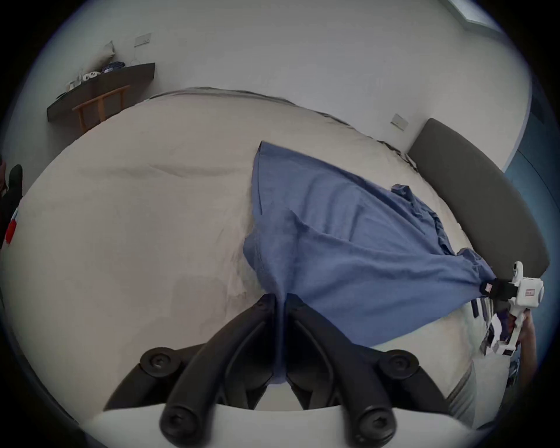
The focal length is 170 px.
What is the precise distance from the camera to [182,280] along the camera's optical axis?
14.4cm

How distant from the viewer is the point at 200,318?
0.418ft

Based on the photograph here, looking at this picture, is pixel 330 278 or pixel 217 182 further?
pixel 217 182

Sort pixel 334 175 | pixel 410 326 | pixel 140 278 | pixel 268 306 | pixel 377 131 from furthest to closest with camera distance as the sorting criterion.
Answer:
1. pixel 377 131
2. pixel 334 175
3. pixel 410 326
4. pixel 140 278
5. pixel 268 306

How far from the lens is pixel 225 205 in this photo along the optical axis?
0.723ft

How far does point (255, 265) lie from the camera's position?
0.171m

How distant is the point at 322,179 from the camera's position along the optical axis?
331 millimetres

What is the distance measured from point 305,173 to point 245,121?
312 millimetres

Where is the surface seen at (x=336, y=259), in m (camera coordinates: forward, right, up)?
(0.194, 0.070, -0.043)

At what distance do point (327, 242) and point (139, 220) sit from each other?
248 millimetres

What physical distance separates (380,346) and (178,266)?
25.0 cm

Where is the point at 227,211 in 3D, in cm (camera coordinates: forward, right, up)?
(21.4, -7.1, 1.7)

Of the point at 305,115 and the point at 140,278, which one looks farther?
the point at 305,115

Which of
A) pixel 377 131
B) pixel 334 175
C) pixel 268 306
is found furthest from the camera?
pixel 377 131

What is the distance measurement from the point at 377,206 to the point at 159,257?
0.410 metres

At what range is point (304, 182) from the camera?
0.993 ft

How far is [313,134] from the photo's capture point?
0.552 meters

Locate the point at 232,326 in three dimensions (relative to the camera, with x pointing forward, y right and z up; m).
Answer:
(0.071, -0.024, -0.051)

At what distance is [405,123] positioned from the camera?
986 millimetres

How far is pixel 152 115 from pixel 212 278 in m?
0.614

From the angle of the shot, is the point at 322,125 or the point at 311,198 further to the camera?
the point at 322,125

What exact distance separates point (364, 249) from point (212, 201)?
0.225 meters

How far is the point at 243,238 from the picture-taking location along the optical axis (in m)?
0.196
